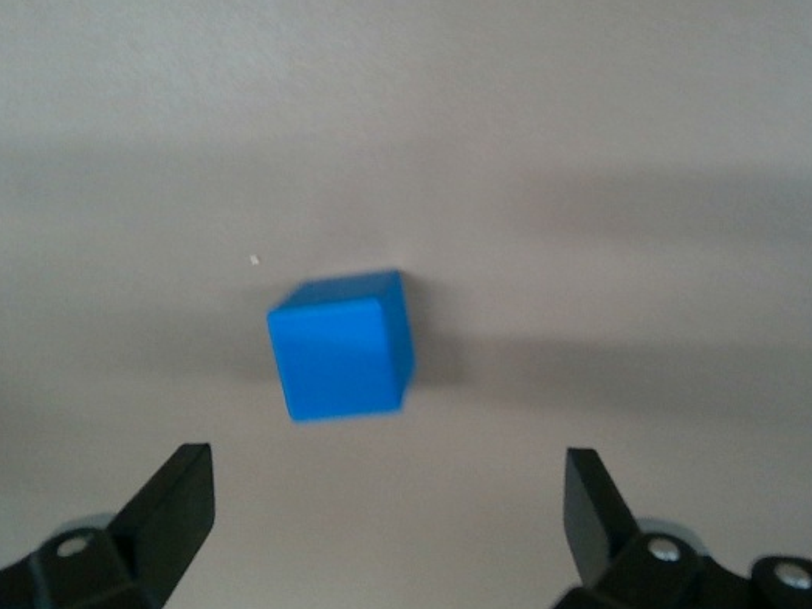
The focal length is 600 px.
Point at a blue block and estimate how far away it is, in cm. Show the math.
Position in the image: (340, 330)
Opposite edges: (332, 279), (350, 414)
Apparent span = √((350 - 332)² + (414 - 279)²) = 136 px
Real span ≈ 6.0 cm
Depth = focal length · real span / apparent span = 600 · 6.0 / 136 = 26.5 cm
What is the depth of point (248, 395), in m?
0.307
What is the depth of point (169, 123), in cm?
28.0
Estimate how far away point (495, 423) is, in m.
0.297
